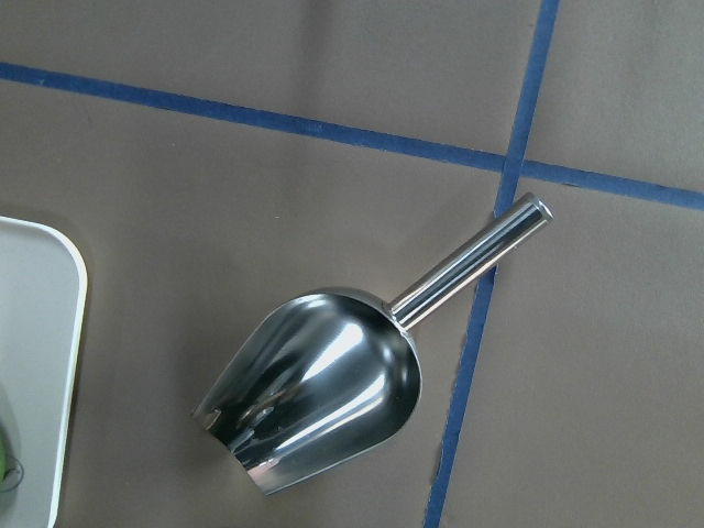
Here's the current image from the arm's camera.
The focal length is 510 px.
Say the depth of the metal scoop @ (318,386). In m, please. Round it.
It's about 0.29 m away.

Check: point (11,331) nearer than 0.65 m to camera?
Yes

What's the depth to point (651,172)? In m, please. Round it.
About 0.30 m.

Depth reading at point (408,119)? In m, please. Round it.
About 0.30 m.

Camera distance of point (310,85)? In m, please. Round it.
Roughly 0.30 m from the viewpoint.

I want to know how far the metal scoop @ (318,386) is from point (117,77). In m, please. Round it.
Roughly 0.22 m in a straight line.

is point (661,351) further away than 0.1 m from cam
Yes

